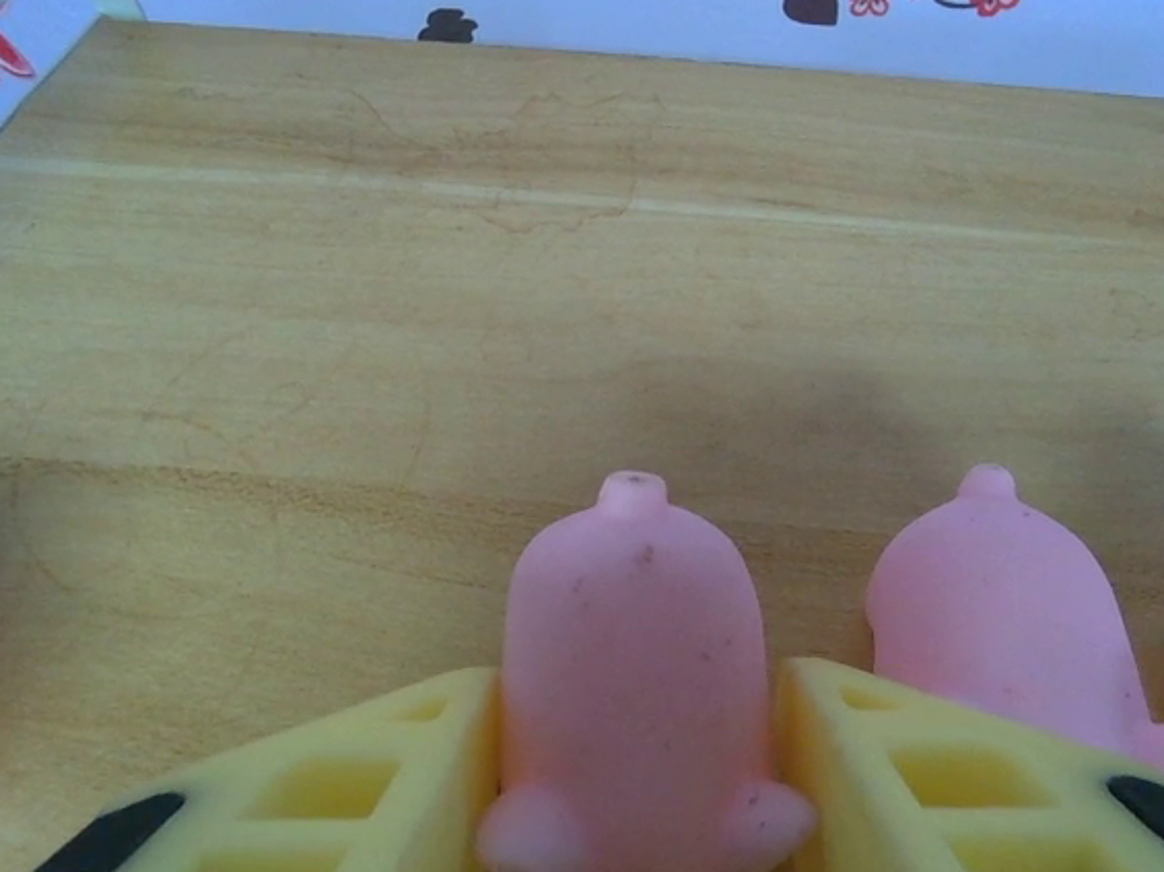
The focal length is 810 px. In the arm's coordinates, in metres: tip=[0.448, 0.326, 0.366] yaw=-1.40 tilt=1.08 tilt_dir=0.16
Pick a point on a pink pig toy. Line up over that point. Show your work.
Pink pig toy: pixel (633, 640)
Where the gripper would land: (642, 699)
Error right in the picture: about -0.001 m
Error up in the picture: about 0.000 m
Picture right, in the arm's axes = (cos(yaw), sin(yaw)) = (cos(-1.40), sin(-1.40)) = (0.170, -0.985)
Picture up, in the arm's axes = (-sin(yaw), cos(yaw)) = (0.985, 0.170)
Move = error right * picture right + error up * picture up = -0.001 * (0.170, -0.985) + 0.000 * (0.985, 0.170) = (0.000, 0.001) m
Target = tip + move = (0.448, 0.326) + (0.000, 0.001) = (0.448, 0.327) m
Distance to move = sqrt(0.000^2 + 0.001^2) = 0.001 m
Lined up before the move (within 0.02 m)? 0.001 < 0.02, so yes
